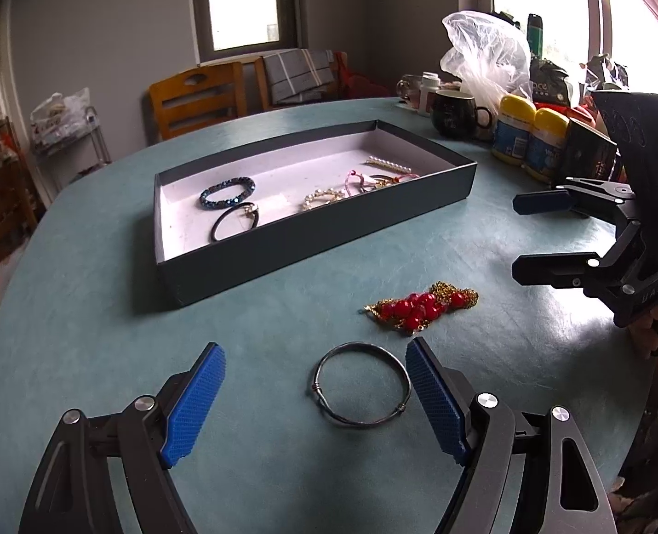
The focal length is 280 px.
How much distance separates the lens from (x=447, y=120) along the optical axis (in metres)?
0.403

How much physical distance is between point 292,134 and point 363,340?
260 mm

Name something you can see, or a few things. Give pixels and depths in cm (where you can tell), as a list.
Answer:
- clear plastic bag (485, 55)
- dark mug (453, 113): 39.1 cm
- blue bead bracelet (227, 192)
- thin dark metal bangle (363, 424)
- dark box (309, 236): 19.5 cm
- teal table (87, 336): 15.3 cm

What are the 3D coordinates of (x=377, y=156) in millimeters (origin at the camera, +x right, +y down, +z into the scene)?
(64, -145, 348)

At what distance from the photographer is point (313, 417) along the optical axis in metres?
0.125

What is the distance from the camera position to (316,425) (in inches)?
4.82

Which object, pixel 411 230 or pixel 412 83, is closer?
pixel 411 230

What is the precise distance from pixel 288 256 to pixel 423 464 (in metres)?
0.155

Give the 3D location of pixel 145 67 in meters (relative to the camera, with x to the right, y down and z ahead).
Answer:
(-0.784, -0.883, 0.808)

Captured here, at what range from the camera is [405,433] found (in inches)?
4.62

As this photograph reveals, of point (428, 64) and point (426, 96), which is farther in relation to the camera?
point (428, 64)

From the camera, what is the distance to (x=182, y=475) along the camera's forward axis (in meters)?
0.097

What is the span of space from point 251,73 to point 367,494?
4.474 ft

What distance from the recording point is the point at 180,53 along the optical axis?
2.824 ft

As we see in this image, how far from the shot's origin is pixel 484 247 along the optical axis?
0.711 ft

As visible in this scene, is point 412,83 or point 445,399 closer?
point 445,399

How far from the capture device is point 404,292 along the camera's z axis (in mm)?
184

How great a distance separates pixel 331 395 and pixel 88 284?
23.8 cm
